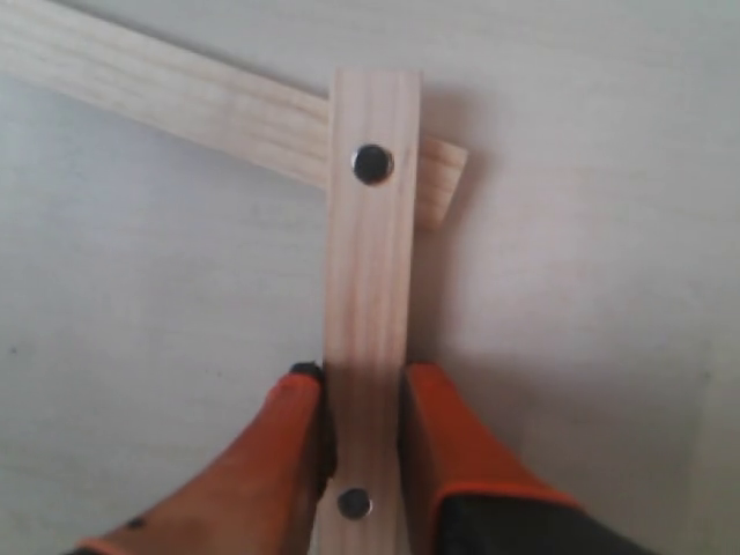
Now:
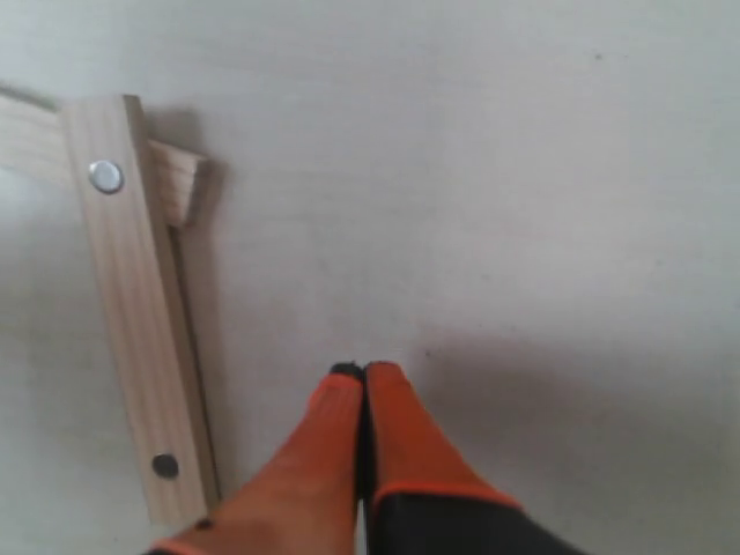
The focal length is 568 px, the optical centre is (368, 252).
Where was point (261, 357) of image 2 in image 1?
[504, 386]
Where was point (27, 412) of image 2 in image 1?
[193, 440]
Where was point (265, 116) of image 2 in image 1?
[546, 105]
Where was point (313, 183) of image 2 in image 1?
[596, 187]
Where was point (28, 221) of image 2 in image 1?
[226, 210]
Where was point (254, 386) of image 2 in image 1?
[492, 420]
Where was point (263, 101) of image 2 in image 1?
[545, 88]
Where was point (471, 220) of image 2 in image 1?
out of view
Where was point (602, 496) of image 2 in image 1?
out of view
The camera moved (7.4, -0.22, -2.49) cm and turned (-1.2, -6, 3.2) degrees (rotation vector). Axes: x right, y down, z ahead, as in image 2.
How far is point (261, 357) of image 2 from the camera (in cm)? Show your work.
Match in image 1: (504, 386)
Lens distortion: small
Corrected for the turn = (504, 386) rotated by (1.2, 6, -3.2) degrees = (575, 368)
Disparity in x = 575 - 261 = 314 px
Pixels from centre = 575 - 368 = 207 px
Depth = (focal length * move right - pixels from centre * move ahead) / disparity = (568 * 7.4 - 207 * (-2.49)) / 314 = (4203.2 - (-515.43)) / 314 = 4718.63 / 314 = 15.0 cm
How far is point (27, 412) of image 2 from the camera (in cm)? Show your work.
Match in image 1: (193, 440)
Lens distortion: small
Corrected for the turn = (193, 440) rotated by (1.2, 6, -3.2) degrees = (267, 430)
Disparity in x = 267 - 27 = 240 px
Pixels from centre = 267 - 368 = -101 px
Depth = (focal length * move right - pixels from centre * move ahead) / disparity = (568 * 7.4 - (-101) * (-2.49)) / 240 = (4203.2 - 251.49) / 240 = 3951.71 / 240 = 16.5 cm
